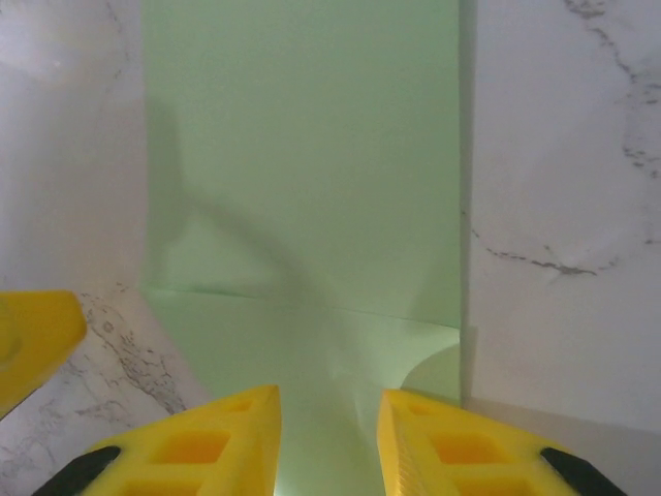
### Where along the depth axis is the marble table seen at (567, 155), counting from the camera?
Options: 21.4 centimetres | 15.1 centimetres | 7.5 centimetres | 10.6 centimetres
7.5 centimetres

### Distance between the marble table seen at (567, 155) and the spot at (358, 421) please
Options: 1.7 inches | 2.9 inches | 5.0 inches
2.9 inches

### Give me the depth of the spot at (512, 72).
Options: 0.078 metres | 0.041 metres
0.078 metres

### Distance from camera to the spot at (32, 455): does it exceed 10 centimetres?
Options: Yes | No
Yes

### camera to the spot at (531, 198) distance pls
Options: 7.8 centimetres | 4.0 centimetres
7.8 centimetres

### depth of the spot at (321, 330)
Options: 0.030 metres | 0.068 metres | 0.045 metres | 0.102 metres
0.102 metres

